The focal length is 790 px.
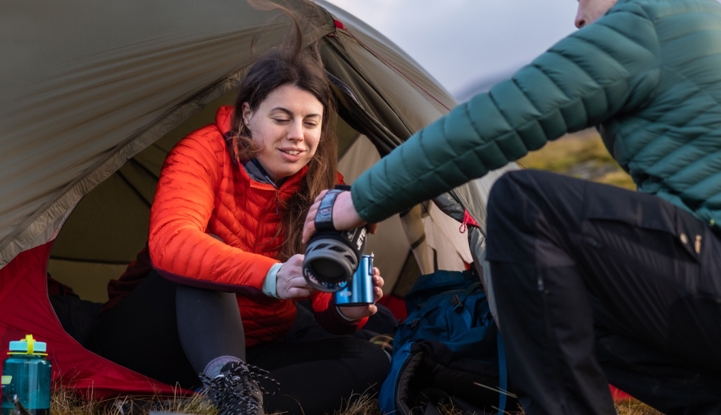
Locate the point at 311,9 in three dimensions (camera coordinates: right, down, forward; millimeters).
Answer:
(-203, -814, 3283)

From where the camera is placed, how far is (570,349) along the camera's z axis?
179 cm

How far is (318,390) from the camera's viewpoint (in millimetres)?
2863

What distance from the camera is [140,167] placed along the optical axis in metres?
4.74

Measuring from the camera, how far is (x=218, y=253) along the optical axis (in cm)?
269

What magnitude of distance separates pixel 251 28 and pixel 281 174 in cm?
61

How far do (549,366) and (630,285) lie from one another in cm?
27

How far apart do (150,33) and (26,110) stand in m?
0.55

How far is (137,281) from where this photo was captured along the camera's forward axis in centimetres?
328

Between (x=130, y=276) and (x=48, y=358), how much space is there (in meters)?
0.49

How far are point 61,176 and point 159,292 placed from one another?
553mm

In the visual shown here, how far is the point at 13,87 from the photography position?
2.96 meters

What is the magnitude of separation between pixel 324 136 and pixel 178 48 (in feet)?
2.17

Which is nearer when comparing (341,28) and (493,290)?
(493,290)

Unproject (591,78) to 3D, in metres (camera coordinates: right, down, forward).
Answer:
(0.54, -0.30, 1.84)

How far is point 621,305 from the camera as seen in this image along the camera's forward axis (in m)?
1.87

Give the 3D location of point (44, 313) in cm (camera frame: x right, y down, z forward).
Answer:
(-121, 41, 304)

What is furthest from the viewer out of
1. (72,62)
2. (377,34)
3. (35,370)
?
(377,34)

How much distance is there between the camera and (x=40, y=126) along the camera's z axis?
9.61 ft

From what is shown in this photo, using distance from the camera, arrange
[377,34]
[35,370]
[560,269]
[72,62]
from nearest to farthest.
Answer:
1. [560,269]
2. [35,370]
3. [72,62]
4. [377,34]

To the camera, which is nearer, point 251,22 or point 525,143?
point 525,143

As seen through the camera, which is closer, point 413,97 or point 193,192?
point 193,192

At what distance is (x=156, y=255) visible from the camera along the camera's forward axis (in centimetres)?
275
